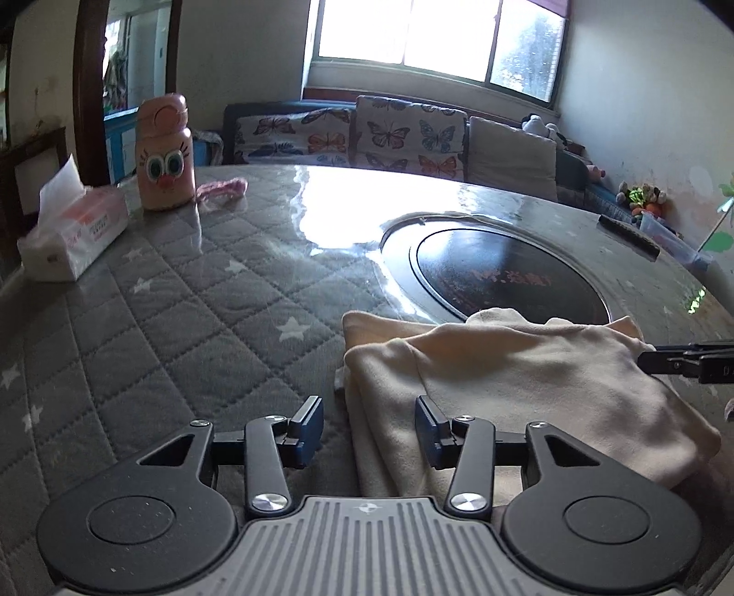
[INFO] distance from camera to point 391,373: 18.7 cm.
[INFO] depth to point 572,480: 6.1 cm.
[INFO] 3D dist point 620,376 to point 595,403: 5.0 cm.
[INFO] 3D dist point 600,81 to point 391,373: 298.8 cm.
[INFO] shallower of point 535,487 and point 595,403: Point 535,487.
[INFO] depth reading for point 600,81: 167.4 cm.
